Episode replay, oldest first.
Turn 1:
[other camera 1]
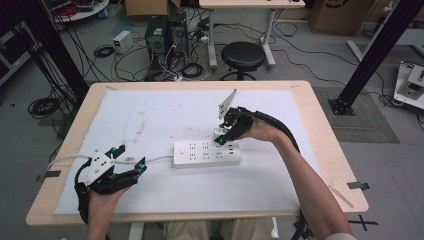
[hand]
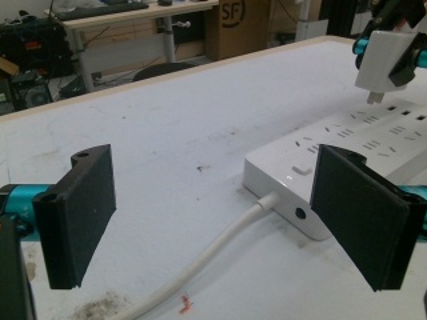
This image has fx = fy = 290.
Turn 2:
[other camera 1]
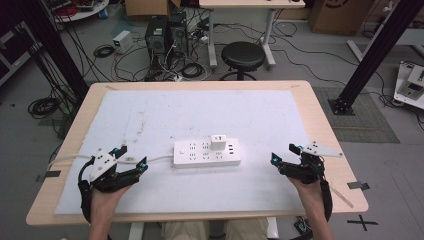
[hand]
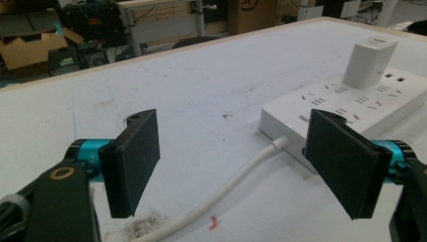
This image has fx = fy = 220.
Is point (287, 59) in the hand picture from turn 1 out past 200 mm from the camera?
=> yes
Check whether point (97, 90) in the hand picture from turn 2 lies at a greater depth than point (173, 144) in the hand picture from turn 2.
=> yes
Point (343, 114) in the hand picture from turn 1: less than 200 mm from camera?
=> no
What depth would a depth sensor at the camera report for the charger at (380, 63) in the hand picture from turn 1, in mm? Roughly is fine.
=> 262
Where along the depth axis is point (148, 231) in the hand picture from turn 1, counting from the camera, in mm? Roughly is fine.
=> 225
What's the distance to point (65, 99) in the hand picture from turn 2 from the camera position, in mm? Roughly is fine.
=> 330
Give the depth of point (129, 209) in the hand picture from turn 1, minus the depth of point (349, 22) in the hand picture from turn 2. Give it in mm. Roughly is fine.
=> -350
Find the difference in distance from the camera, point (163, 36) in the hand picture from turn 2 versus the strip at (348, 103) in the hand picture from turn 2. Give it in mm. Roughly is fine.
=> 1660
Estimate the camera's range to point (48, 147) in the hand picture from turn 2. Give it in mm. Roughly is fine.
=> 246
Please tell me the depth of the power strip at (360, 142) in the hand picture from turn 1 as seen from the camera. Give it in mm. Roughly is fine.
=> 270
